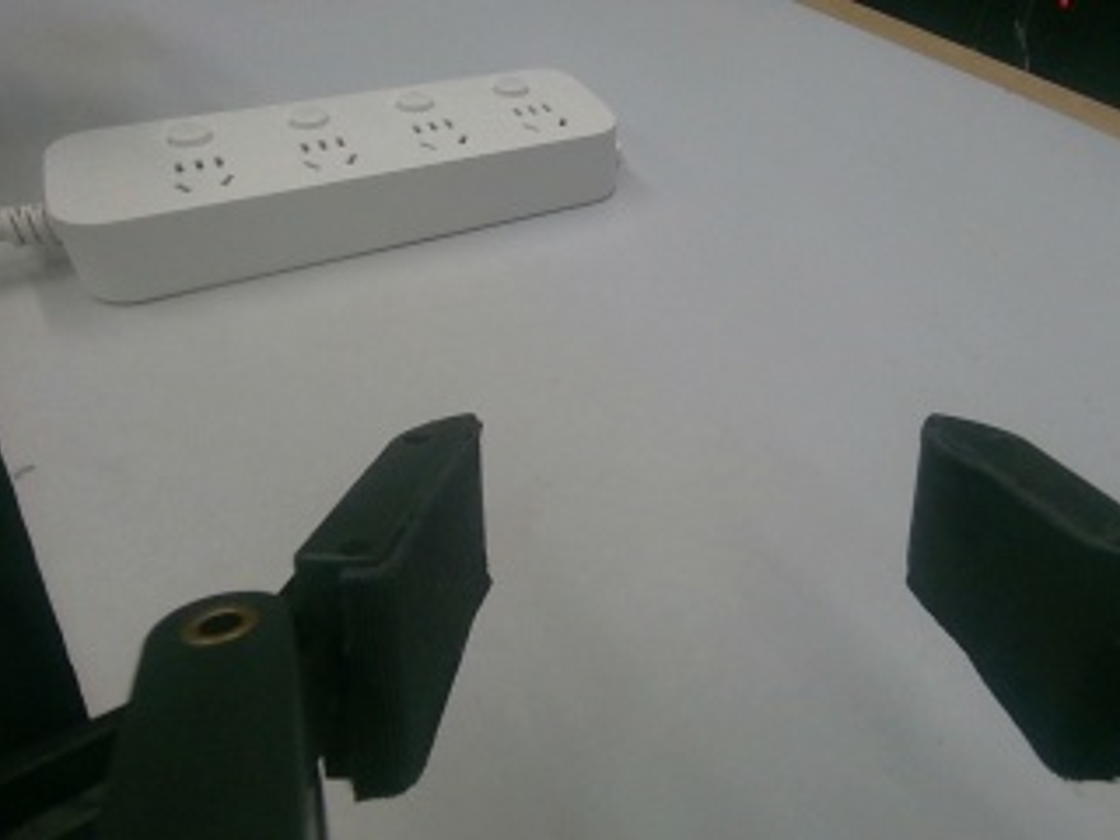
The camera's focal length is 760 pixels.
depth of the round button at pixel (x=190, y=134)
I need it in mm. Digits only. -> 275
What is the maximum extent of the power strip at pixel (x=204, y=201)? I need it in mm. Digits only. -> 196
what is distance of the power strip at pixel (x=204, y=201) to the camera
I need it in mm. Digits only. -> 248
